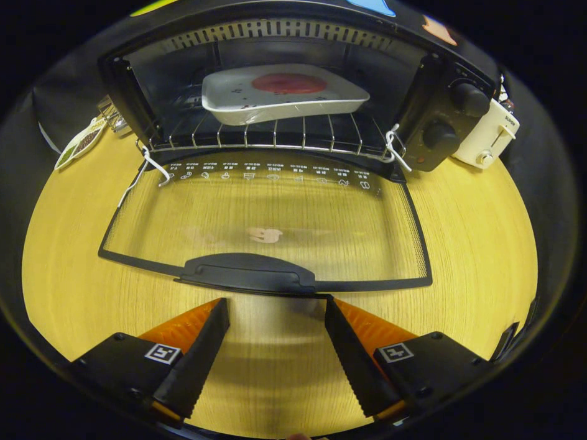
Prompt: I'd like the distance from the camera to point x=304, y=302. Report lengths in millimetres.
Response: 142 mm

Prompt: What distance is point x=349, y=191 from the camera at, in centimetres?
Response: 19.5 cm

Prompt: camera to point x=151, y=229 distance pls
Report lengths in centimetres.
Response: 15.8 cm

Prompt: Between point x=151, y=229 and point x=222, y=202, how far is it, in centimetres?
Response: 7.9 cm

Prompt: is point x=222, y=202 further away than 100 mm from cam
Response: yes

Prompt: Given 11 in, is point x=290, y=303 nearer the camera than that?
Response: yes

